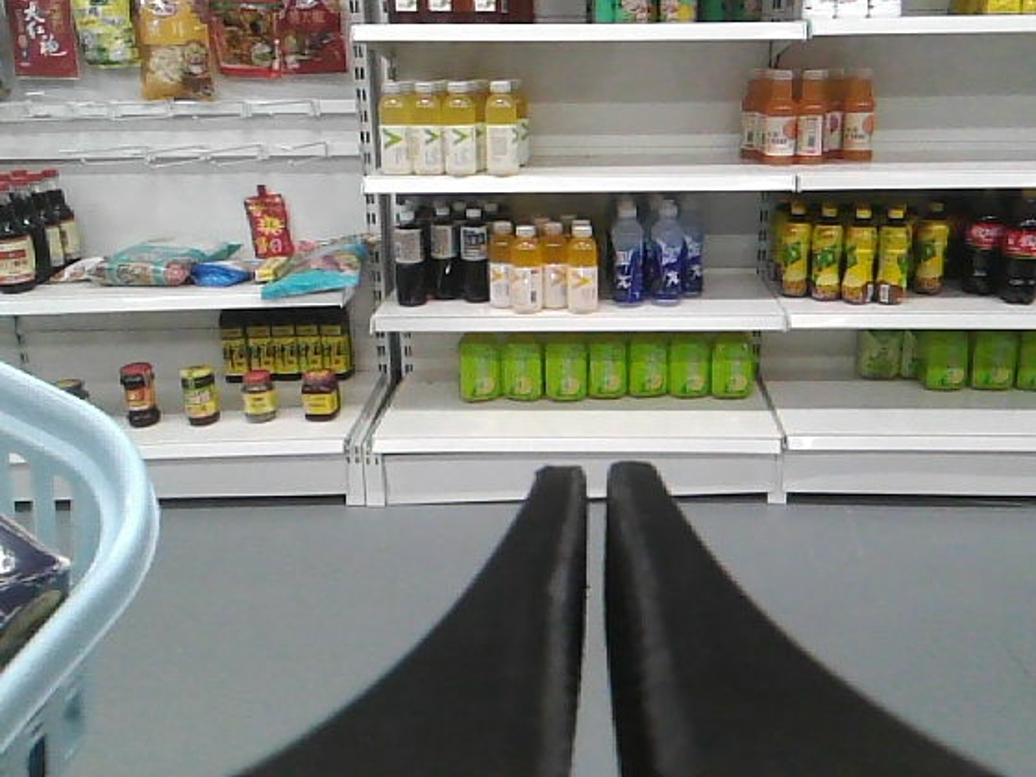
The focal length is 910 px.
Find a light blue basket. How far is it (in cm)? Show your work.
Location: (80, 461)
Edge pixels: (79, 400), (79, 740)
Apparent span = 740 − 400 = 340 px
Real span ≈ 11.5 cm
Distance = focal length × real span ÷ apparent span = 910 × 11.5 ÷ 340 = 30.8 cm
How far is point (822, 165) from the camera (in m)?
1.939
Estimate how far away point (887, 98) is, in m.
2.106
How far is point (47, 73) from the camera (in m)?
2.092
